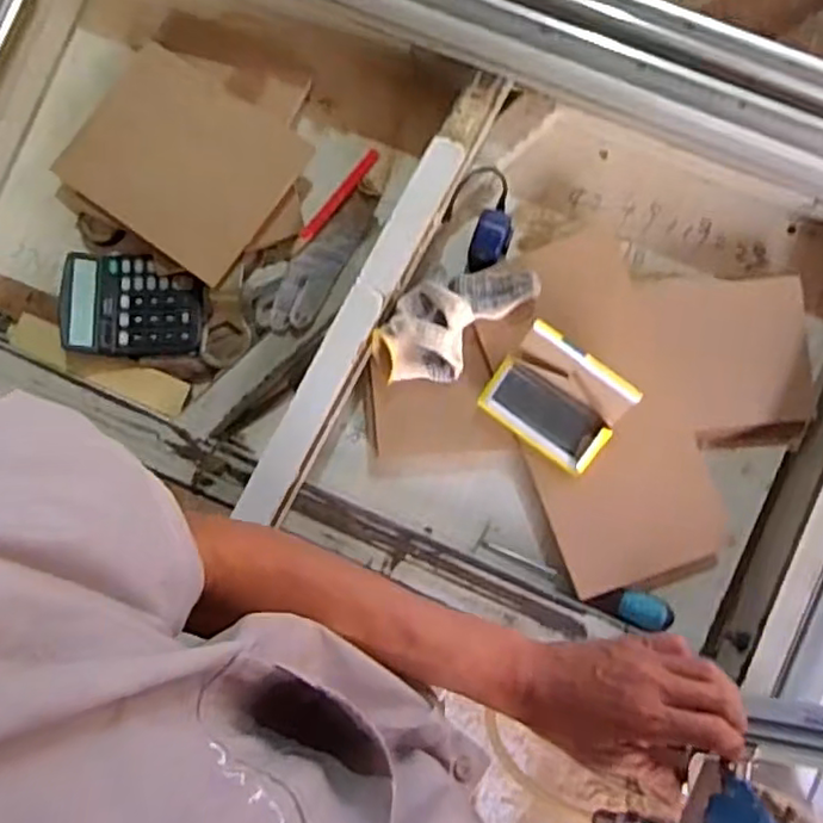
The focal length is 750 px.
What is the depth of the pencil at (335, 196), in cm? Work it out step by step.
Opposite edges: (378, 150), (302, 240)
True span parallel to the image plane ≈ 12.9 cm
Apparent span = √((378 − 302)² + (240 − 150)²) = 118 px
Distance from the camera = focal length × true span / apparent span = 750 × 12.9 / 118 = 82.0 cm
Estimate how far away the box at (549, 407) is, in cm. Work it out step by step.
Opposite edges: (503, 360), (612, 437)
True span parallel to the image plane ≈ 13.4 cm
Apparent span = √((612 − 503)² + (437 − 360)²) = 133 px
Distance from the camera = focal length × true span / apparent span = 750 × 13.4 / 133 = 75.6 cm
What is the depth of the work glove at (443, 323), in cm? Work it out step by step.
Opposite edges: (502, 264), (388, 382)
True span parallel to the image plane ≈ 17.1 cm
Apparent span = √((502 − 388)² + (382 − 264)²) = 164 px
Distance from the camera = focal length × true span / apparent span = 750 × 17.1 / 164 = 78.2 cm
